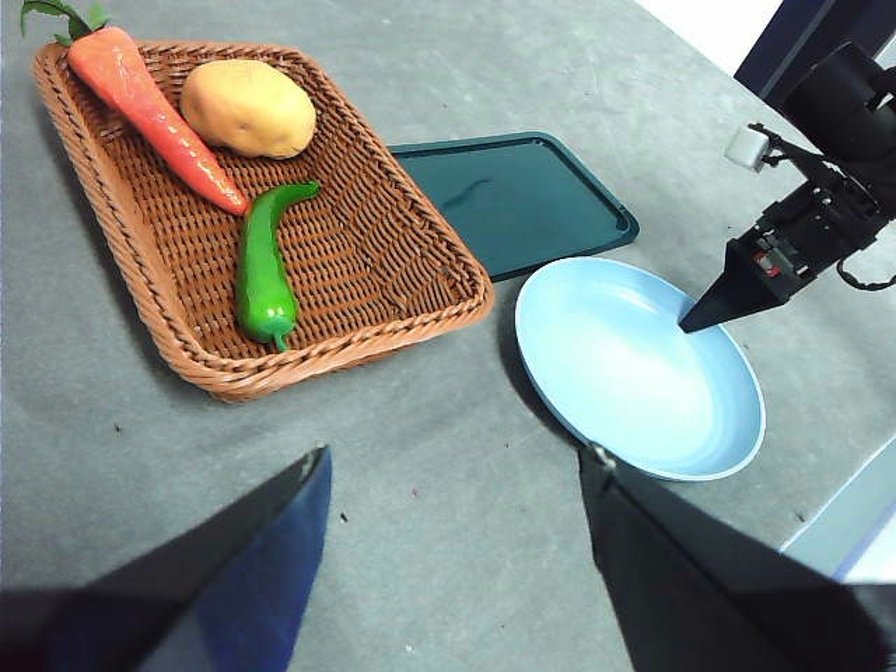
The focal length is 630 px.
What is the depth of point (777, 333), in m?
0.583
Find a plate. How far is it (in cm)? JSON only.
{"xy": [630, 375], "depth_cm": 47.9}
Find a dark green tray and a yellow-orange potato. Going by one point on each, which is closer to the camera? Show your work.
Dark green tray: pixel (511, 196), depth ~ 57.4 cm
Yellow-orange potato: pixel (249, 107), depth ~ 43.0 cm
Compare the depths: 43.0 < 57.4
Closer: yellow-orange potato
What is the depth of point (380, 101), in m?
0.607
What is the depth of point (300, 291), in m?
0.404
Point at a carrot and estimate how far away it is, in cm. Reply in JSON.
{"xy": [156, 105], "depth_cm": 39.7}
